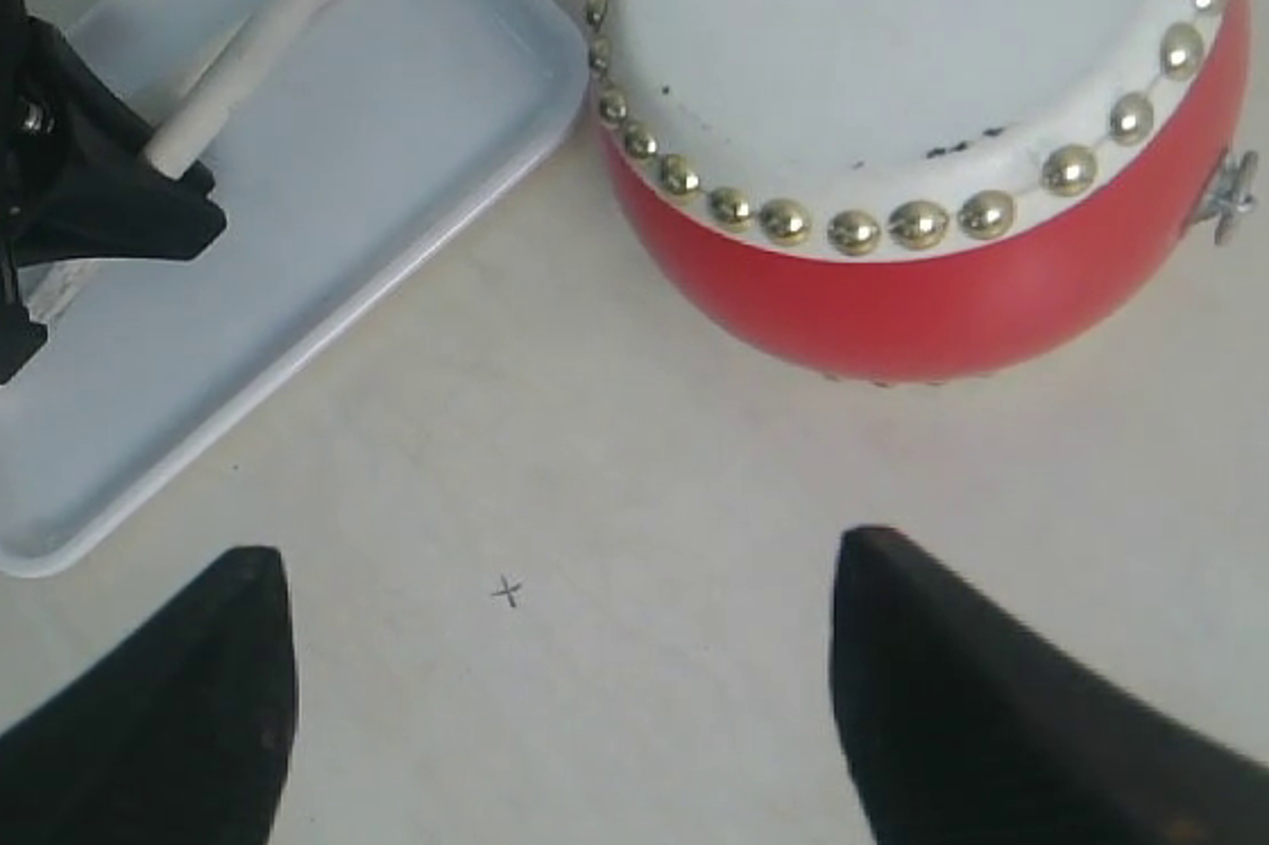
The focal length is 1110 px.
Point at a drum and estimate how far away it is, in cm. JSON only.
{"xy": [921, 57], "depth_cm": 20.4}
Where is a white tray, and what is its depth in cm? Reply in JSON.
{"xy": [433, 87], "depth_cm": 37.7}
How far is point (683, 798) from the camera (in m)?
0.275
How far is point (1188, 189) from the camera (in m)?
0.216
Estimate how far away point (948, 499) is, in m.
0.276
